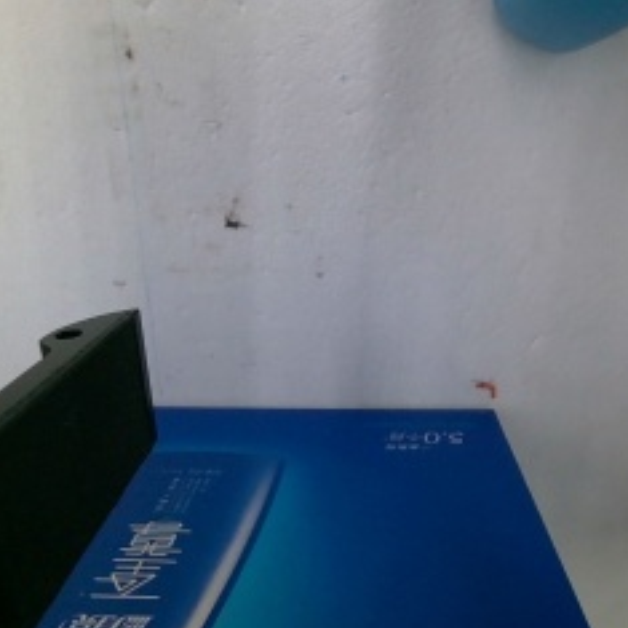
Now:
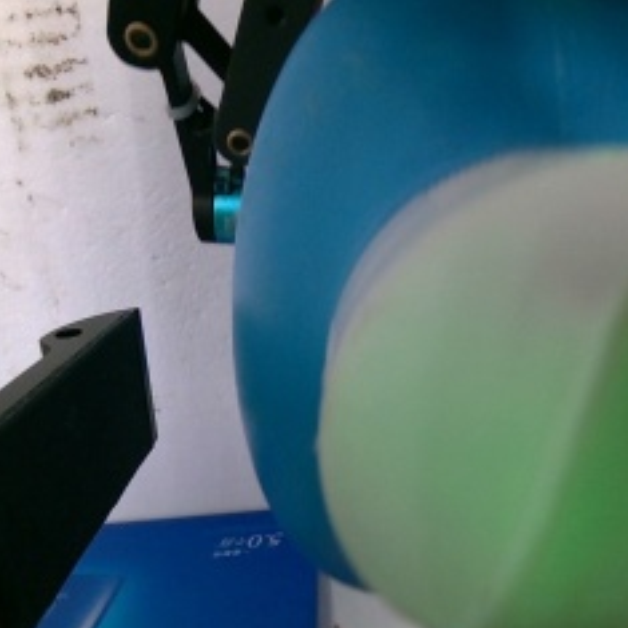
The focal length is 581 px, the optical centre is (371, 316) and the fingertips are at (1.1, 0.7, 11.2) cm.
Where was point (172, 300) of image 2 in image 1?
[357, 136]
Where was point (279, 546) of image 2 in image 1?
[463, 444]
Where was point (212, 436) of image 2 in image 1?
[378, 314]
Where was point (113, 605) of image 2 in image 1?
[281, 488]
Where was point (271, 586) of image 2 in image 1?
[465, 489]
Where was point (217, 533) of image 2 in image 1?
[381, 426]
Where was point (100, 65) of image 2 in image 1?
out of view
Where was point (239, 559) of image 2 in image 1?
[419, 454]
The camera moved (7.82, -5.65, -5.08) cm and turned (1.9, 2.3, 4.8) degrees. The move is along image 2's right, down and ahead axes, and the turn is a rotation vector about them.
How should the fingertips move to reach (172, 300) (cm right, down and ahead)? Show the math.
Match in image 1: (357, 136)
Lens distortion: small
Without the rotation = (357, 136) rotated by (-1.9, -2.3, -4.8) degrees = (320, 159)
Shift in x = 320 - 172 = 148 px
Pixels from centre = 320 - 371 = -51 px
Depth = (focal length * move right - pixels from centre * move ahead) / shift = (581 * 7.82 - (-51) * (-5.08)) / 148 = (4543.42 - 259.08) / 148 = 4284.34 / 148 = 28.9 cm
Right of the camera = (x - centre x) * depth / focal length = (172 - 371) * 28.9 / 581 = -9.9 cm
Down from the camera = (y - centre y) * depth / focal length = (300 - 316) * 28.9 / 581 = -0.8 cm
From the fingertips = (right, down, depth) - fingertips = (-9.9, -0.8, 28.9) - (1.1, 0.7, 11.2) = (-11.0, -1.5, 17.7) cm
Between the fingers? no
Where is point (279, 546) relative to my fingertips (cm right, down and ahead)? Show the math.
Match in image 1: (463, 444)
Lens distortion: small
Without the rotation = (463, 444) rotated by (-1.9, -2.3, -4.8) degrees = (451, 456)
Shift in x = 451 - 279 = 172 px
Pixels from centre = 451 - 371 = 80 px
Depth = (focal length * move right - pixels from centre * move ahead) / shift = (581 * 7.82 - 80 * (-5.08)) / 172 = (4543.42 - (-406.4)) / 172 = 4949.82 / 172 = 28.8 cm
Right of the camera = (x - centre x) * depth / focal length = (279 - 371) * 28.8 / 581 = -4.6 cm
Down from the camera = (y - centre y) * depth / focal length = (546 - 316) * 28.8 / 581 = 11.4 cm
From the fingertips = (right, down, depth) - fingertips = (-4.6, 11.4, 28.8) - (1.1, 0.7, 11.2) = (-5.7, 10.7, 17.6) cm
Between the fingers? no
